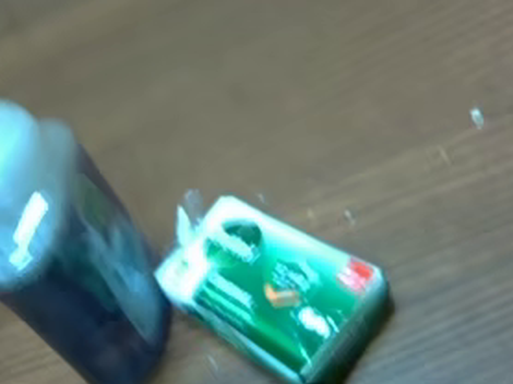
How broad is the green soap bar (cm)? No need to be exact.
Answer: 5
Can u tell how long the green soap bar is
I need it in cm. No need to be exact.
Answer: 9
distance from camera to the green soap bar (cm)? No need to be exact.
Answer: 24
